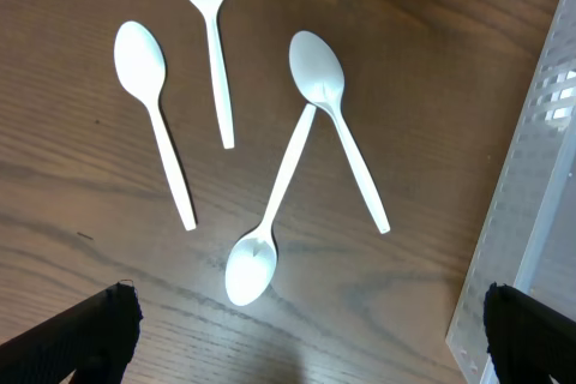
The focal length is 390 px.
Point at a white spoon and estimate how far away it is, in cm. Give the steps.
Pixel: (313, 64)
Endpoints: (298, 34), (381, 200)
Size in pixels = √((381 − 298)² + (200 − 34)²) = 186 px
Actual size ≈ 14.4 cm
Depth = focal length × actual size / size in pixels = 390 × 14.4 / 186 = 30.2 cm
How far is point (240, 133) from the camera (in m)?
0.303
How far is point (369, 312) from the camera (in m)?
0.310
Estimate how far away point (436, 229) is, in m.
0.307
